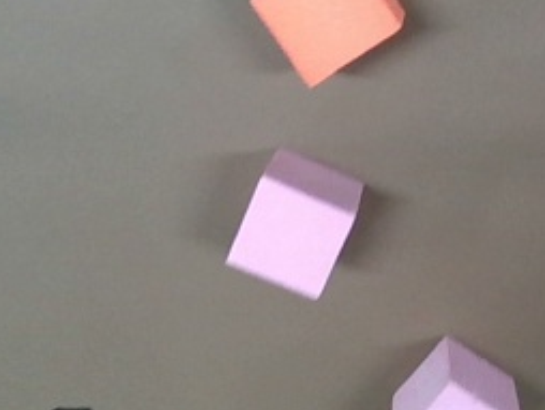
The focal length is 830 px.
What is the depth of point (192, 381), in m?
0.60
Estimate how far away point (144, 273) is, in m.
0.57
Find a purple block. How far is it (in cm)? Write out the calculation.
Position in the image: (303, 211)
Opposite edges: (272, 283), (321, 164)
Apparent span = √((321 - 272)² + (283 - 164)²) = 129 px
Physical span ≈ 8.1 cm
Distance = focal length × physical span / apparent span = 830 × 8.1 / 129 = 52.1 cm
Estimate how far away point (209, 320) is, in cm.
58.3
